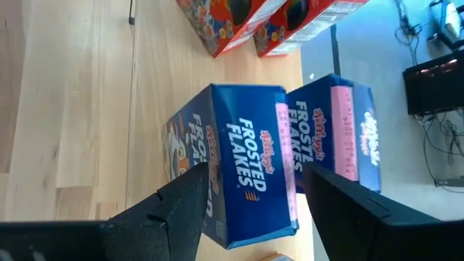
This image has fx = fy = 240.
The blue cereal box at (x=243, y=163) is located 0.5 in from the end effector's fingertips.
